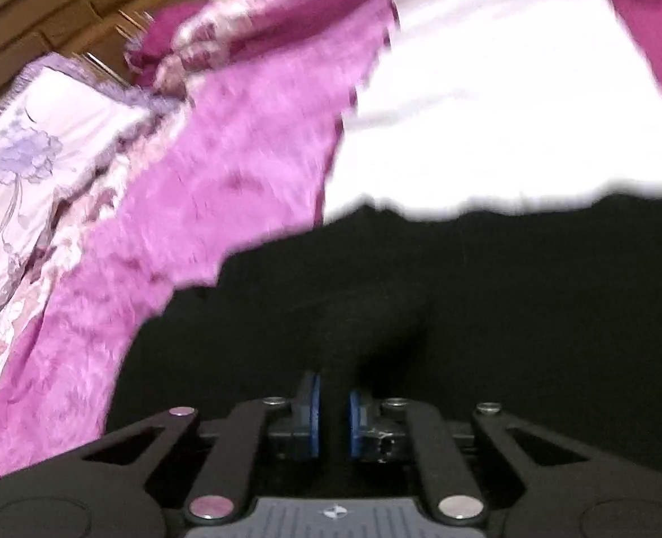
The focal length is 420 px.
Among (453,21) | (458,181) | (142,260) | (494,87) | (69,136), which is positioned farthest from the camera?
(69,136)

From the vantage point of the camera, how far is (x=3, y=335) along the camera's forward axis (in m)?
0.499

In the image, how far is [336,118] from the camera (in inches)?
16.05

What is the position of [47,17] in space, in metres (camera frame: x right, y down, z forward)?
(-0.859, -0.768, 0.883)

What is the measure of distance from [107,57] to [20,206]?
0.563 meters

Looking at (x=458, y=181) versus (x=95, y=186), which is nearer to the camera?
(x=458, y=181)

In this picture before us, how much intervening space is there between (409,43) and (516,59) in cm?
17.4

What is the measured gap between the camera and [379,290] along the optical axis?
212 millimetres

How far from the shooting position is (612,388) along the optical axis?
5.29 inches

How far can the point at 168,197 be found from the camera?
1.556 ft

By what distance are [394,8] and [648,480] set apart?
2.110 feet

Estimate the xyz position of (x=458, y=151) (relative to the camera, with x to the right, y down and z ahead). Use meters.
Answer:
(0.096, -0.089, 0.299)

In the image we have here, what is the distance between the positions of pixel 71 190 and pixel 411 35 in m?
0.682

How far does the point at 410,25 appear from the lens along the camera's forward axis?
0.499m

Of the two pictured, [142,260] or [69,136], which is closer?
[142,260]

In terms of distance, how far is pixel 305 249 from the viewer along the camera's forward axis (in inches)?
11.42

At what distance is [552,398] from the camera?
14.3 centimetres
